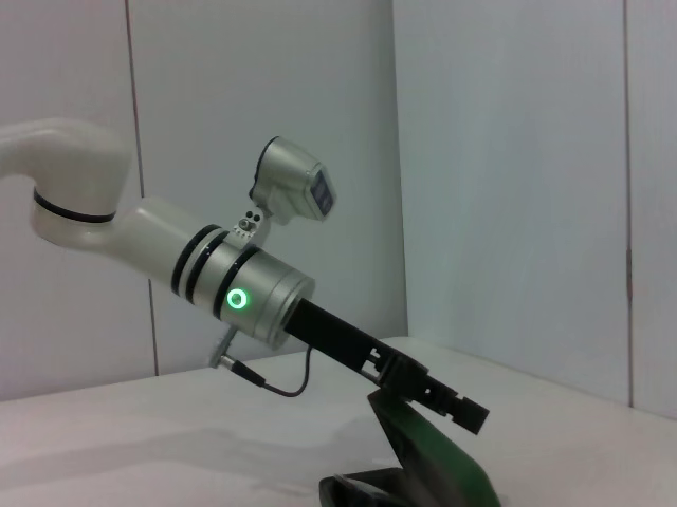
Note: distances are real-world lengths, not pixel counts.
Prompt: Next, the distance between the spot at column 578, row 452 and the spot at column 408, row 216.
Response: 49.7cm

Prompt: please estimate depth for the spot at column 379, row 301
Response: 100.7cm

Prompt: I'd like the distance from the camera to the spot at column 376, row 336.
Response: 101.1cm

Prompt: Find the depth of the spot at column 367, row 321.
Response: 100.1cm

